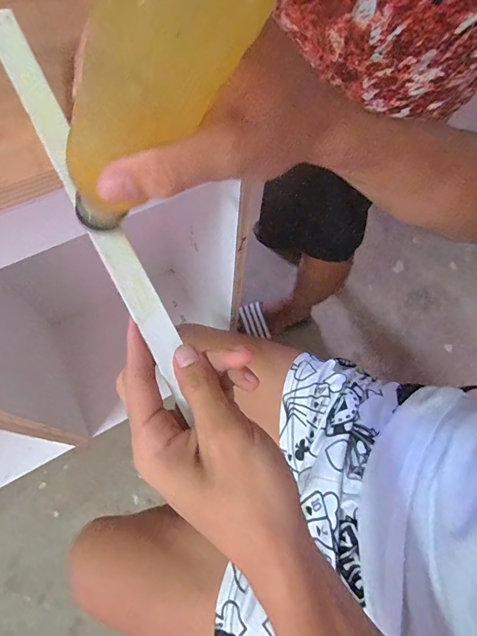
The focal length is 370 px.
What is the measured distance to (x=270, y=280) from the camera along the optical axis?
1.176m

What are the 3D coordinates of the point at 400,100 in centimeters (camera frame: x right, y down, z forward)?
(18.6, -25.2, 40.3)

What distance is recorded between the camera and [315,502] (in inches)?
17.80

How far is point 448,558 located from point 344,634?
0.519 ft

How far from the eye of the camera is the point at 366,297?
3.965 feet

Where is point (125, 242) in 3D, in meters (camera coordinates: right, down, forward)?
(-0.077, -0.054, 0.245)

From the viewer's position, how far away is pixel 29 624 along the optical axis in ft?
2.878

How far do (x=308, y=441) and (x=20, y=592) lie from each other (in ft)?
2.740

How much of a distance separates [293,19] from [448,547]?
1.815 feet

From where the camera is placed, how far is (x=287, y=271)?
118.9 cm

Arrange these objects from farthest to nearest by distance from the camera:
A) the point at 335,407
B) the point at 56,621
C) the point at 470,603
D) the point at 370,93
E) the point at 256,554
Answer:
1. the point at 56,621
2. the point at 335,407
3. the point at 370,93
4. the point at 470,603
5. the point at 256,554

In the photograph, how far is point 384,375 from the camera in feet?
3.627

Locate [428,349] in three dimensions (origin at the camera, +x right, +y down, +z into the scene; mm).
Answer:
(580, 83, 1166)

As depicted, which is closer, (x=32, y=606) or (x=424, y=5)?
(x=424, y=5)

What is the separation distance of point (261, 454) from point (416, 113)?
43.1cm

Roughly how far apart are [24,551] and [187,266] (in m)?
0.838

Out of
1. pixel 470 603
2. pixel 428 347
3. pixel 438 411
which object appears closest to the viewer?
pixel 470 603

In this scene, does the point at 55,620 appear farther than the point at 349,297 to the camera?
No

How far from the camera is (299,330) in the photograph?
1115 mm

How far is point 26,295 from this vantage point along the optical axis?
0.948 m

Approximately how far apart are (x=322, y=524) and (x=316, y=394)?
15.6cm

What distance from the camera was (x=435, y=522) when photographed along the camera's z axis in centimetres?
35.9

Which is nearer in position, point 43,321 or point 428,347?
point 43,321
